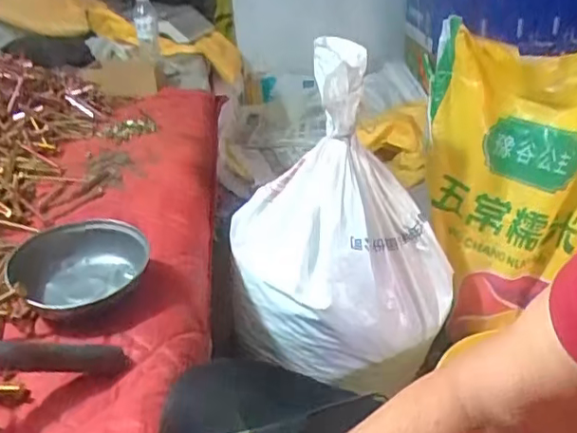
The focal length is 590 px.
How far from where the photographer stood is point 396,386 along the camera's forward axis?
2.781ft

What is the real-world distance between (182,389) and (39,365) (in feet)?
0.41

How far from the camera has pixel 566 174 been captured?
0.81 metres

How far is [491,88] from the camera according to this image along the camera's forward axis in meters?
0.90

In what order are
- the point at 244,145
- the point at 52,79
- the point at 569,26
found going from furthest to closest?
the point at 569,26 → the point at 244,145 → the point at 52,79

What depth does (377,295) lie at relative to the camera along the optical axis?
78.5cm

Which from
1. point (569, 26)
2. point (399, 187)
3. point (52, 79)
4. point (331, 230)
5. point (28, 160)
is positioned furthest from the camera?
point (569, 26)

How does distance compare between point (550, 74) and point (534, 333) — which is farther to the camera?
point (550, 74)

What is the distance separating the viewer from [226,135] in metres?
2.24

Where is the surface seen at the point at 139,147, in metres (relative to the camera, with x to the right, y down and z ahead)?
(-0.270, -0.125, 1.085)

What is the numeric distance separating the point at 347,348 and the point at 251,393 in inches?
13.73

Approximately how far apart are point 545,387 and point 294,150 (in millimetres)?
1938

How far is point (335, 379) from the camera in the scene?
0.81m

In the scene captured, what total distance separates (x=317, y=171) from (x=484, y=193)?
0.926 ft

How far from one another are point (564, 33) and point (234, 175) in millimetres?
1637

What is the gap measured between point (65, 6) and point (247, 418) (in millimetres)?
1850

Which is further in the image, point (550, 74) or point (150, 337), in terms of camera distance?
point (550, 74)

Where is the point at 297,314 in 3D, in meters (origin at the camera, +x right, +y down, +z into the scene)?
(0.012, 0.128, 0.773)

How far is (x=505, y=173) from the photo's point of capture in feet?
2.89

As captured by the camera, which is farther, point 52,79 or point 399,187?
point 52,79

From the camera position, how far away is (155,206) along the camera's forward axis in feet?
2.73

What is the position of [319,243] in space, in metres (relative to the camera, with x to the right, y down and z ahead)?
(0.040, 0.035, 0.759)

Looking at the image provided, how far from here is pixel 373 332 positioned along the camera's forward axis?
2.586 ft
